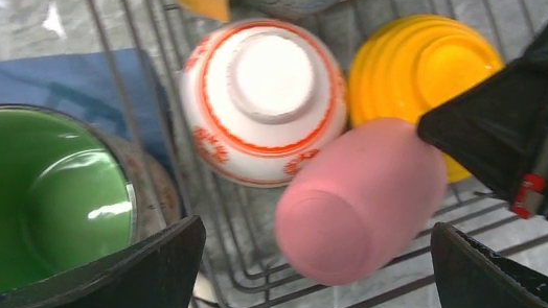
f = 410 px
> Which side border of the image, right or left, has more space between it and the green-lined mug? Return JSON.
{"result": "right"}
> Which side of the green-lined mug, left or right in the camera view, faces away from the pink cup? Return JSON.
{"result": "left"}
